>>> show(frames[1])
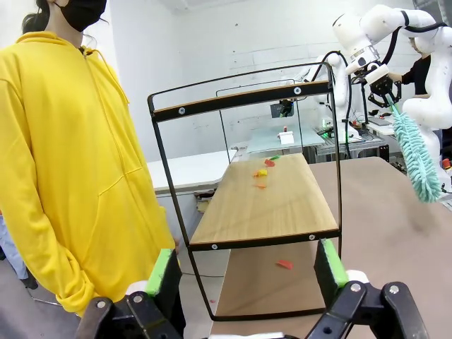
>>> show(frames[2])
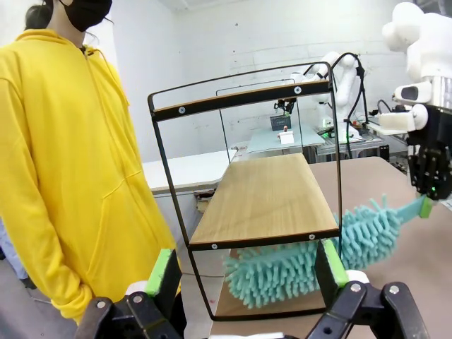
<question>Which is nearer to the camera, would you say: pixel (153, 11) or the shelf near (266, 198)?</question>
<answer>The shelf near (266, 198).</answer>
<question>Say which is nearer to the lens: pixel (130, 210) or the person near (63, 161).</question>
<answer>The person near (63, 161).</answer>
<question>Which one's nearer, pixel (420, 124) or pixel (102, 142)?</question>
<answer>Pixel (420, 124).</answer>
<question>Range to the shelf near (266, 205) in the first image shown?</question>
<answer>40.1 centimeters.</answer>
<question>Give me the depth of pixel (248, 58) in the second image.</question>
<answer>311.1 centimeters.</answer>
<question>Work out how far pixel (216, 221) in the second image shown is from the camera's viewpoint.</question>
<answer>38.0 centimeters.</answer>
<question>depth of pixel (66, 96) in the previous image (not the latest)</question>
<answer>41.1 centimeters.</answer>
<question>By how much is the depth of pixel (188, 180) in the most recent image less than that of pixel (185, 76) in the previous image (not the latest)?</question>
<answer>210.8 centimeters.</answer>
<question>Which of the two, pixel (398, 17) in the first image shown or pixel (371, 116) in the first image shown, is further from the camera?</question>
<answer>Pixel (371, 116) in the first image shown.</answer>
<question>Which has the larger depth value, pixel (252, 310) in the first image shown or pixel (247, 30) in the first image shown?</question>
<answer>Pixel (247, 30) in the first image shown.</answer>
